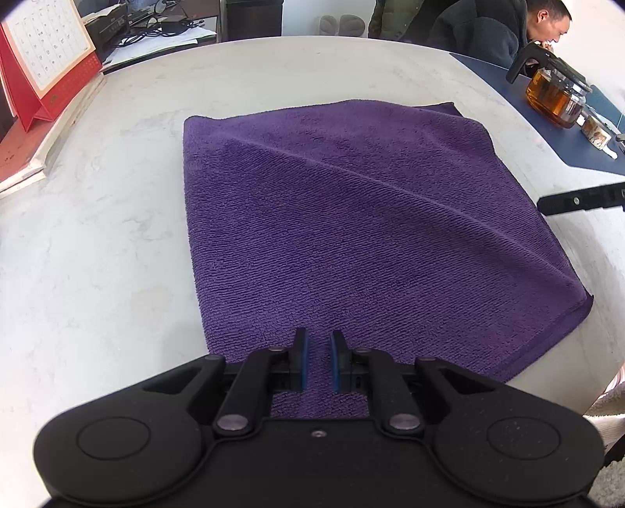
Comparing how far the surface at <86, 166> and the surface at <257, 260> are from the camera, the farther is the surface at <86, 166>.
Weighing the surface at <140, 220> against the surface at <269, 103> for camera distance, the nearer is the surface at <140, 220>.
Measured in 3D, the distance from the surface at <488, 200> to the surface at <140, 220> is 266 millimeters.
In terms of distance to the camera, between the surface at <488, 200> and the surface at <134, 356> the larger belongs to the surface at <488, 200>.
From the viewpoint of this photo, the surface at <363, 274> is 163 millimeters away.
